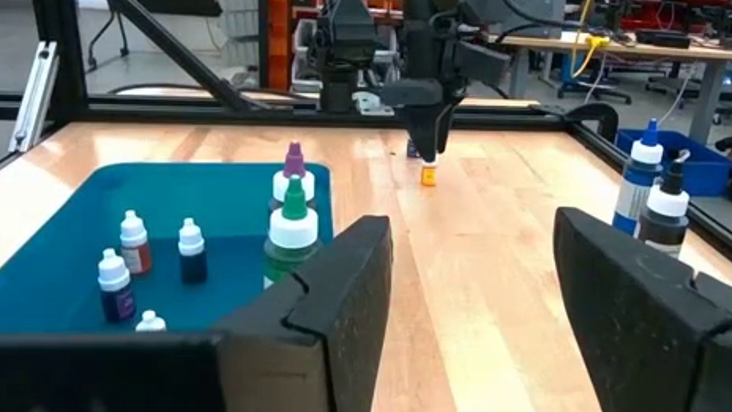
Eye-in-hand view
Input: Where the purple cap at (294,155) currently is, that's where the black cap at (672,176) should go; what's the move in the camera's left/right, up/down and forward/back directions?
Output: Left: 27.5 cm, up: 1.7 cm, back: 3.9 cm
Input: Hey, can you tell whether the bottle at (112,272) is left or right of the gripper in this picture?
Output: Left
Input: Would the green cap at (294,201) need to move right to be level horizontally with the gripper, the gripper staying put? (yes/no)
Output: Yes
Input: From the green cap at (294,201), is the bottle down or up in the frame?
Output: Down
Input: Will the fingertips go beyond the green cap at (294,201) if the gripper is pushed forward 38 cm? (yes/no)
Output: Yes
